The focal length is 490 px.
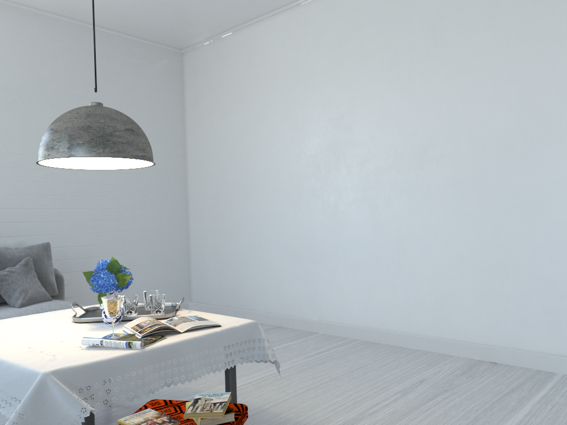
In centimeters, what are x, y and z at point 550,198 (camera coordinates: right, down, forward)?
(208, -18, 383)

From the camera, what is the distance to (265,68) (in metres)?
5.85

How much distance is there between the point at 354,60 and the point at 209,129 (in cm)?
236

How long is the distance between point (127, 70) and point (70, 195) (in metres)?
1.80

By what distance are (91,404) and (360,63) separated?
4.12 metres

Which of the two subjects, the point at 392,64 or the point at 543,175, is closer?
the point at 543,175

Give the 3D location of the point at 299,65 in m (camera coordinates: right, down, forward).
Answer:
(0.18, -1.75, 5.50)

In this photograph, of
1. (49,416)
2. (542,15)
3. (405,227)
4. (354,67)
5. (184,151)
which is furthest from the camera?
(184,151)

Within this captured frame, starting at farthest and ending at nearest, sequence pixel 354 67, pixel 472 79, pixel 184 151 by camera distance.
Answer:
pixel 184 151 → pixel 354 67 → pixel 472 79

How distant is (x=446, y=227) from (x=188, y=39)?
13.8 feet

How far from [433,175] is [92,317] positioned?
10.3 feet

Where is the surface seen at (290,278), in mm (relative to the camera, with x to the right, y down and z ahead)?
(86, 654, 5665)

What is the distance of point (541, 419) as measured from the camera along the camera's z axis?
2.96 meters

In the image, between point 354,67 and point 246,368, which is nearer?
point 246,368

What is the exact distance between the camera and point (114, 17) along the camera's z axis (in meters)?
5.74

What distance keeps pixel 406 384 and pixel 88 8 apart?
200 inches

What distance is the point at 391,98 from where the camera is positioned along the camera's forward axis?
15.6 ft

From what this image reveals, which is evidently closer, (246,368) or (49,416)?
(49,416)

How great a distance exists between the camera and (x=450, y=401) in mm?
3297

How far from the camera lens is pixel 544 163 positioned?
3.86 m

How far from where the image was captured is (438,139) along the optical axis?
4.43m

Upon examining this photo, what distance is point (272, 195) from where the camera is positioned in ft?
19.1

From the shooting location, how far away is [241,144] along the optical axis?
6.17 m
